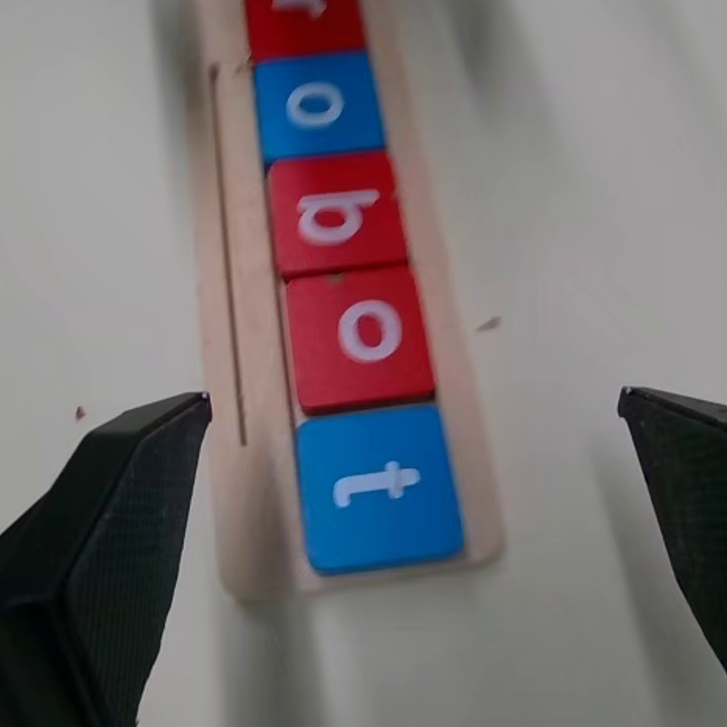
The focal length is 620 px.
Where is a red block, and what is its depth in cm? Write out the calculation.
Pixel: (355, 323)
Edges: (350, 272), (367, 405)
Size in the image = √((367 - 350)² + (405 - 272)²) = 134 px
Real size ≈ 2.8 cm
Distance from the camera = focal length × real size / size in the image = 620 × 2.8 / 134 = 13.0 cm
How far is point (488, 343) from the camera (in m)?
0.134
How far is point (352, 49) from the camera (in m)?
0.143
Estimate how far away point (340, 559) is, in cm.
10.8
